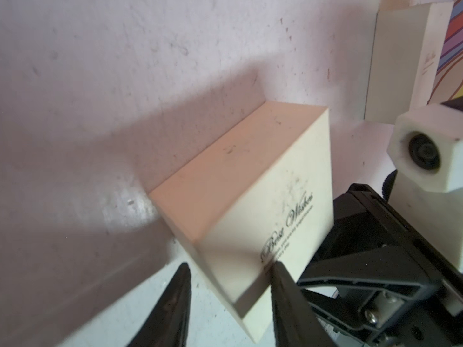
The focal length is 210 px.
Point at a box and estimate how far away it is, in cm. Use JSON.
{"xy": [245, 204], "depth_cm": 7.4}
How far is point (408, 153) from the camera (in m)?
0.124
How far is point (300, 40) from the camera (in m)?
0.123
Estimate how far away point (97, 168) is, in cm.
7.3
